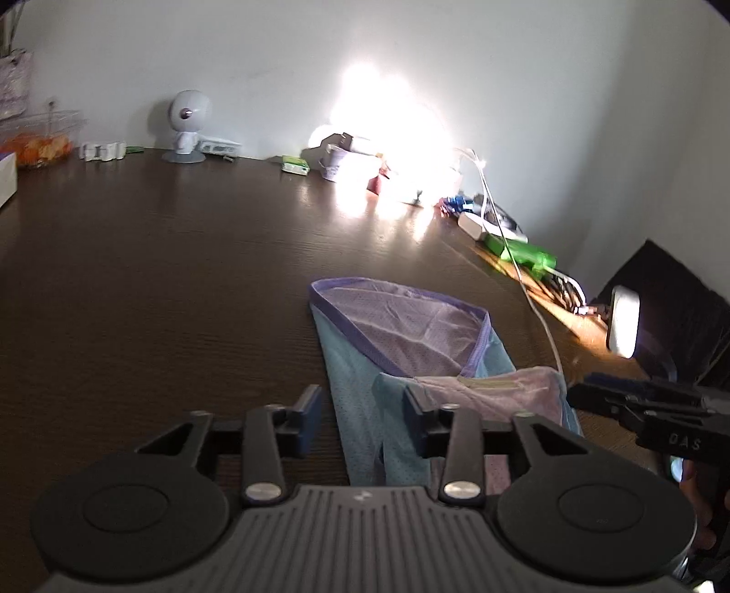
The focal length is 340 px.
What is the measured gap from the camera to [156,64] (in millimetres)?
431

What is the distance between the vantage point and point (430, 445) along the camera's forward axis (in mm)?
92

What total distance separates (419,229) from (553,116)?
0.532 meters

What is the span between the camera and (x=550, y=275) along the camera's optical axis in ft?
1.792

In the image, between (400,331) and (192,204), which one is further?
(192,204)

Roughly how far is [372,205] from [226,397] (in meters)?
0.442

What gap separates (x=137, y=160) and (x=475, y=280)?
58.0 centimetres

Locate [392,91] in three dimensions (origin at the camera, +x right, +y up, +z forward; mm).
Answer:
(57, 430, 581)

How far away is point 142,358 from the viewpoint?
181 mm

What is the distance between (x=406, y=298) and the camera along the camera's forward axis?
0.332 metres

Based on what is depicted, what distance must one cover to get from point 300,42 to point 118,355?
0.610 meters

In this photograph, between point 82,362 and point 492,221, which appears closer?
point 82,362

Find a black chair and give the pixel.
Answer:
[675, 296]

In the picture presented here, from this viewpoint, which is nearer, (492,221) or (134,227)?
(134,227)

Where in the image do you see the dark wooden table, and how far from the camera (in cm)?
(160, 282), 24.3 cm

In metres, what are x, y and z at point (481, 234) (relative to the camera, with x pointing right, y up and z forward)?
(0.207, 0.128, 0.570)

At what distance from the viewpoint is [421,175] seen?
0.653 metres

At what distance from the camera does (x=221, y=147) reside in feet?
1.787

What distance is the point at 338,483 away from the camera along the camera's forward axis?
16.3 centimetres
